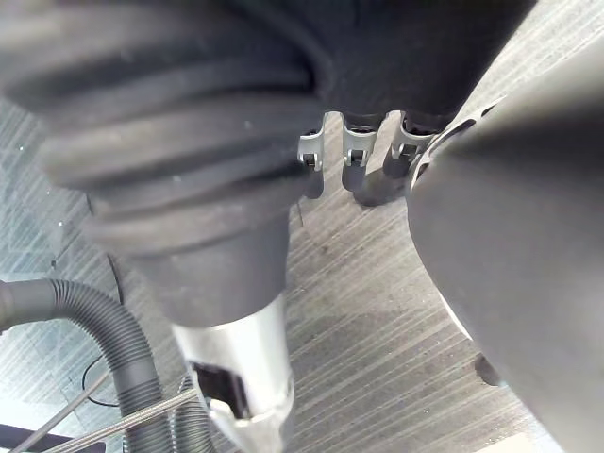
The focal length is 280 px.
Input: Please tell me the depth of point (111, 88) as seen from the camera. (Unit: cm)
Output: Roughly 4.1 centimeters from the viewpoint.
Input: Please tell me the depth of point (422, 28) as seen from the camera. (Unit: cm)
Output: Roughly 6.4 centimeters from the viewpoint.
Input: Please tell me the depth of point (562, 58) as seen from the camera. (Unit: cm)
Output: Roughly 44.8 centimeters from the viewpoint.
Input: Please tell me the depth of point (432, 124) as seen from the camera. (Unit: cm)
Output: Roughly 10.4 centimeters from the viewpoint.
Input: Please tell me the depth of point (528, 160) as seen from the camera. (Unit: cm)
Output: Roughly 6.3 centimeters from the viewpoint.
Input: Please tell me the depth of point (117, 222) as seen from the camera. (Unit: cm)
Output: Roughly 4.9 centimeters from the viewpoint.
